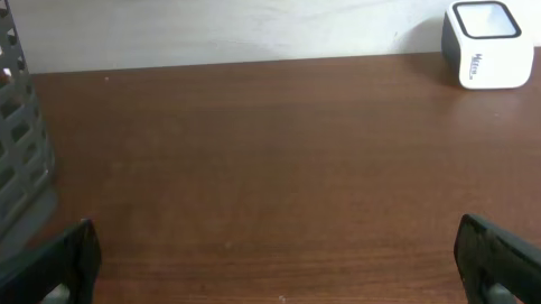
Am I to the right of the grey basket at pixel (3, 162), meaning I should slide left? (yes/no)
Yes
gripper pushed 10 cm where it points... still short of the grey basket? (yes/no)
Yes
